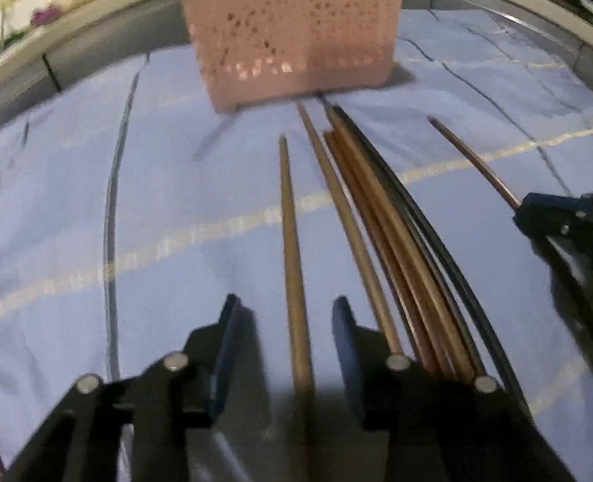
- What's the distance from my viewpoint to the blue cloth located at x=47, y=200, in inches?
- 7 inches
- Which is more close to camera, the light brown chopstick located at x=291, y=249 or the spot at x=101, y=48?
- the light brown chopstick located at x=291, y=249
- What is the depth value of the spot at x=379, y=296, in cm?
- 13 centimetres
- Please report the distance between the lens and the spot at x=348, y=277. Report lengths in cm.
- 14 centimetres
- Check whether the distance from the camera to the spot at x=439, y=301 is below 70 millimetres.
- no
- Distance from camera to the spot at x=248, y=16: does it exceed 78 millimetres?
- yes
